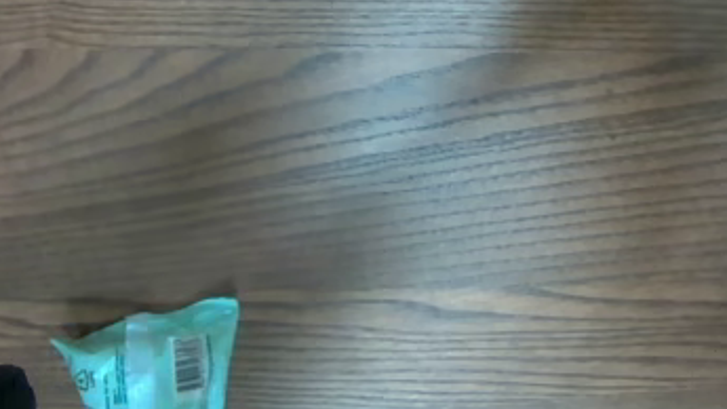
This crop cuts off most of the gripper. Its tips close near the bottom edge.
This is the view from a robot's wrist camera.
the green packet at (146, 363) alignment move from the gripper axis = Left: 10.8 centimetres / down: 14.4 centimetres.
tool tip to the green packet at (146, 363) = 24.5 centimetres.
